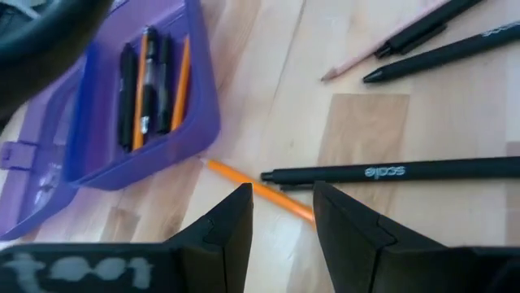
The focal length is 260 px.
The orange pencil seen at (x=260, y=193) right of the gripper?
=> no
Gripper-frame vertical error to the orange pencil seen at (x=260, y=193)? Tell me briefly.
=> Go 2.9 cm down.
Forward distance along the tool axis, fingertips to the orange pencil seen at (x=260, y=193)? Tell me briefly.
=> The orange pencil seen at (x=260, y=193) is 5.3 cm ahead.
